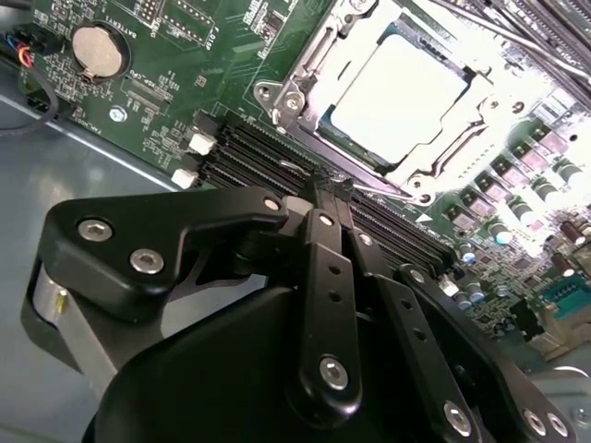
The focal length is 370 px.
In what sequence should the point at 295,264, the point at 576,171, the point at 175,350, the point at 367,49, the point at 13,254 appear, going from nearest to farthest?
the point at 175,350, the point at 295,264, the point at 367,49, the point at 576,171, the point at 13,254

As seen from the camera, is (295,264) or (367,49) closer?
(295,264)

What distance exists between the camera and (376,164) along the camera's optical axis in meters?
0.171

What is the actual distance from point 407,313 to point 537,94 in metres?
0.123

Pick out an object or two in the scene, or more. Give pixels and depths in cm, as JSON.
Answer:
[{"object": "silver cpu cover", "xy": [297, 87], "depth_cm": 15.2}, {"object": "thin silver locking lever", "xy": [393, 193], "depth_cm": 18.1}]

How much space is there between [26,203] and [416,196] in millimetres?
195

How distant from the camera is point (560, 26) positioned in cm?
13.6

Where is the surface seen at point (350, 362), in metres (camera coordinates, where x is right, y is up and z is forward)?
(0.010, -0.026, 0.067)

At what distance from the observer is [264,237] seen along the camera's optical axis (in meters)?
0.106

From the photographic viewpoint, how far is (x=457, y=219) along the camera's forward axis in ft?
0.597

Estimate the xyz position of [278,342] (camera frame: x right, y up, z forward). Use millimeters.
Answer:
(-3, -25, 73)

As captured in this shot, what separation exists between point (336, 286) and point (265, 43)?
109mm

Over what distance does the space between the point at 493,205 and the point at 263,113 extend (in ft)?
0.398

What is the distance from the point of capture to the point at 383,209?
0.187 m

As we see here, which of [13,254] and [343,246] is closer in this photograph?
[343,246]

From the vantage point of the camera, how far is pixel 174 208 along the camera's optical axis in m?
0.090

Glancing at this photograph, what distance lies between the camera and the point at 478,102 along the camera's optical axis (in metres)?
0.149

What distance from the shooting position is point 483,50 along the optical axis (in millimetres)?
142
